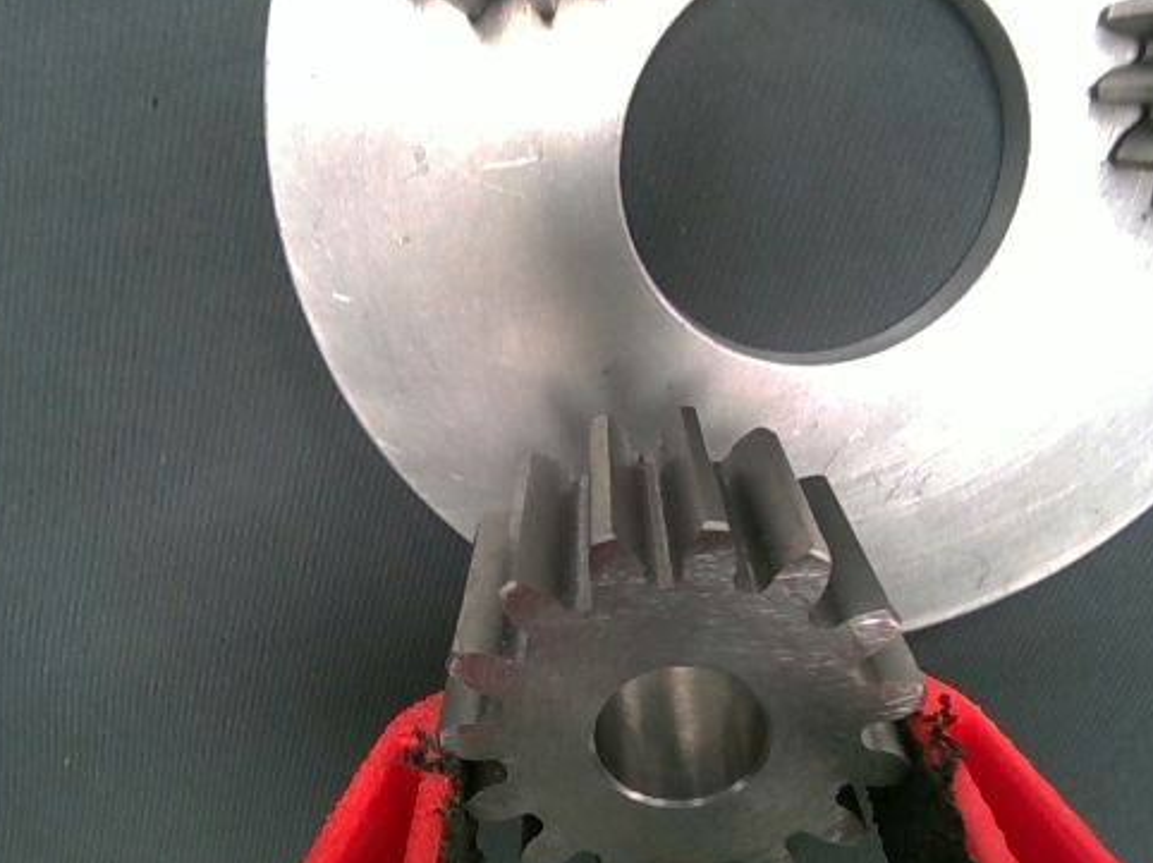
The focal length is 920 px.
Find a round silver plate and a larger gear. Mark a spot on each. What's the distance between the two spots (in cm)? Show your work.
Round silver plate: at (991, 436), depth ≈ 12.4 cm
Larger gear: at (623, 730), depth ≈ 8.5 cm
Gap in the image plane ≈ 5.8 cm
Depth gap = 12.4 - 8.5 = 3.9 cm
Total distance = sqrt(gap in the image plane^2 + depth gap^2) = sqrt(5.8^2 + 3.9^2) = 7.0 cm
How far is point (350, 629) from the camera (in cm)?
14.3
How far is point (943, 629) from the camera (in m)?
0.143
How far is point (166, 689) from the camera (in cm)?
14.6
